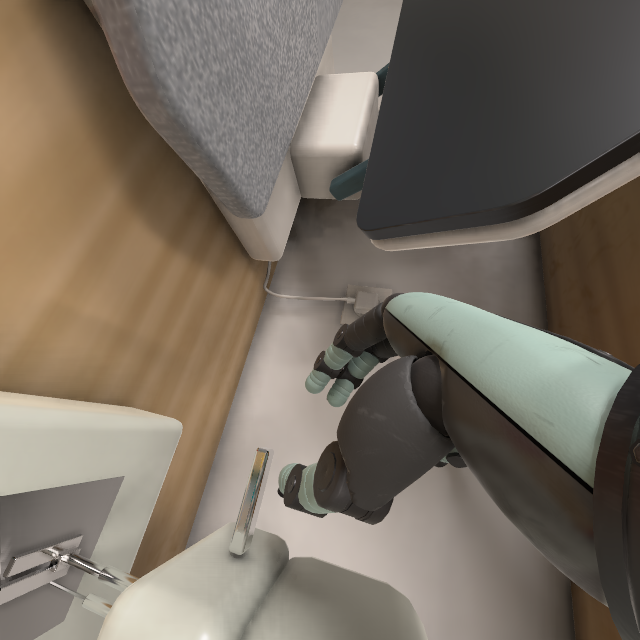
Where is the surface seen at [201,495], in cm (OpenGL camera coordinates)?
(-18.4, -27.2, -42.1)

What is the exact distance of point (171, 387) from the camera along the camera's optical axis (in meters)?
0.33

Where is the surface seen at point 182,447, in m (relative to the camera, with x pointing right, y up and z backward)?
(-0.183, -0.169, -0.361)

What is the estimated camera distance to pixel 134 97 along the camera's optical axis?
16.9cm

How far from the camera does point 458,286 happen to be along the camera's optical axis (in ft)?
1.62

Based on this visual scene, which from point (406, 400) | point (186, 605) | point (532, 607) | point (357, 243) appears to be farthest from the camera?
point (357, 243)

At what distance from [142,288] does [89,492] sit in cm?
17.3

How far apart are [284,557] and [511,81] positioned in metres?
0.38

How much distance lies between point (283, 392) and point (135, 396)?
23.3 cm

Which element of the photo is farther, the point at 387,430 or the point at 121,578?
the point at 121,578

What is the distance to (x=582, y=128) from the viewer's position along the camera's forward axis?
0.17 metres

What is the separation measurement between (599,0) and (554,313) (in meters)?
0.36

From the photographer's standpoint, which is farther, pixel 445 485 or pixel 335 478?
pixel 445 485

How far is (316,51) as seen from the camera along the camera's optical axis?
38.3 centimetres

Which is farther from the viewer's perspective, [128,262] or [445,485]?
[445,485]

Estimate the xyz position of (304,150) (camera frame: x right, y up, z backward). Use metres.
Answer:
(-0.023, 0.255, -0.409)

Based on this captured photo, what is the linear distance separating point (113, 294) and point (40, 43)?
16.8 centimetres

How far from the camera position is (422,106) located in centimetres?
28.9

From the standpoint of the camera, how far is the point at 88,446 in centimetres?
16.7

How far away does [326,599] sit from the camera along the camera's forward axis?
0.13 metres

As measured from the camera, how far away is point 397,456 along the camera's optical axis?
0.240 feet

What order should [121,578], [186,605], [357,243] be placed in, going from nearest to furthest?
1. [186,605]
2. [121,578]
3. [357,243]

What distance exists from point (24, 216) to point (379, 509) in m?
0.26
